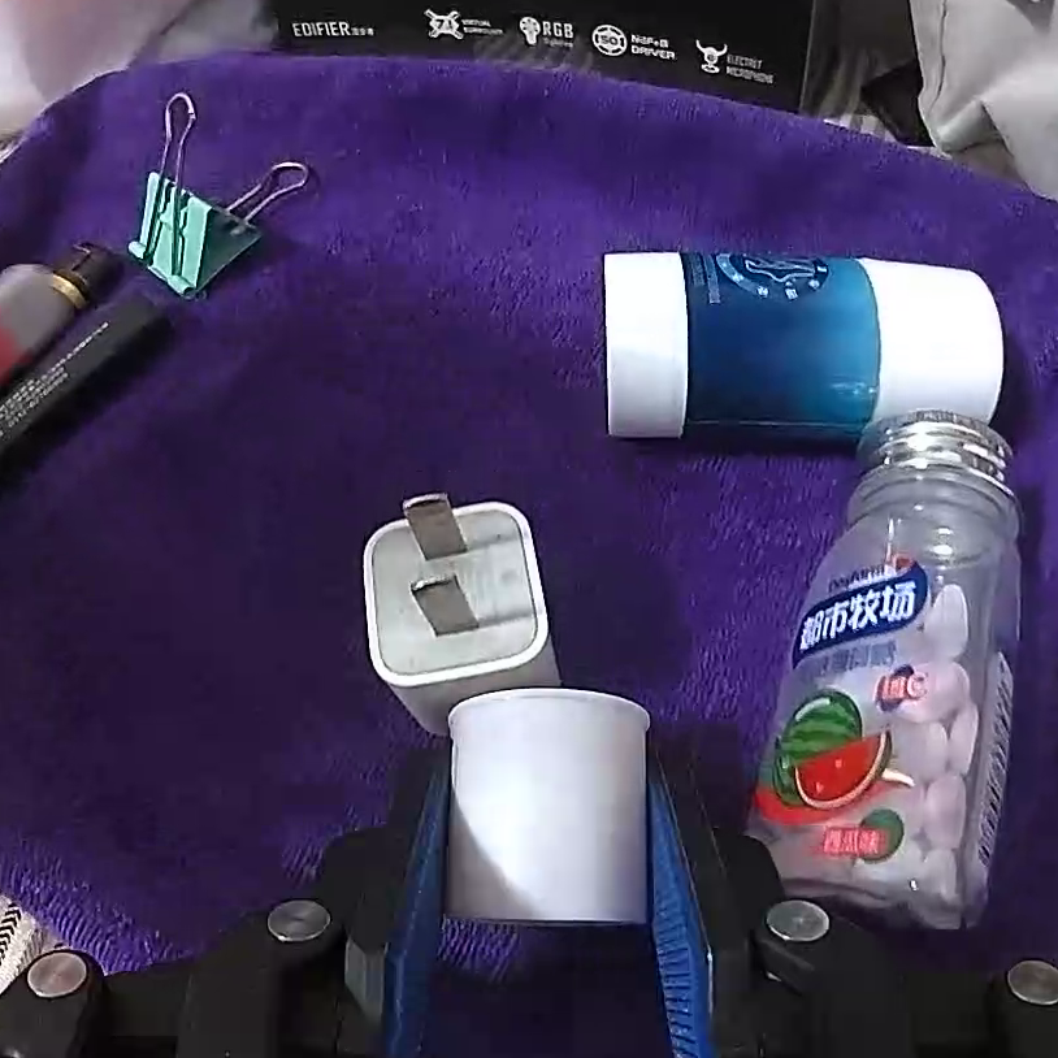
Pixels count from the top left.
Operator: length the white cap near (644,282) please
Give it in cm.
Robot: 3.4 cm
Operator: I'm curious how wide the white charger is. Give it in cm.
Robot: 2.6 cm
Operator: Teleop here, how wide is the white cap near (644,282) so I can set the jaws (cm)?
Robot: 1.4 cm
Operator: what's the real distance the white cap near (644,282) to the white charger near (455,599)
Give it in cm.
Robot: 6.5 cm
